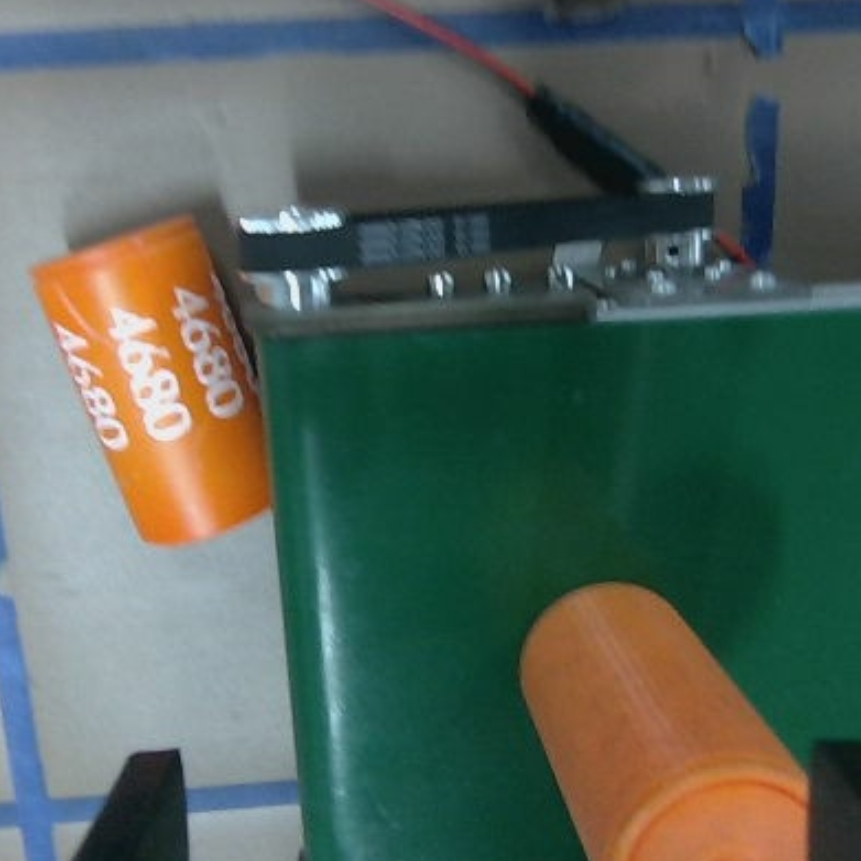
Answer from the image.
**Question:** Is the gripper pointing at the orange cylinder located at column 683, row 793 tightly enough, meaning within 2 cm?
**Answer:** Nope.

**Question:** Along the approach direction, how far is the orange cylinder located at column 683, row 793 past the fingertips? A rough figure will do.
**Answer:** About 3 cm.

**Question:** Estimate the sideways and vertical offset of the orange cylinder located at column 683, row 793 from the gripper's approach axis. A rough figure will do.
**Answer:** Right: 4 cm / down: 2 cm.

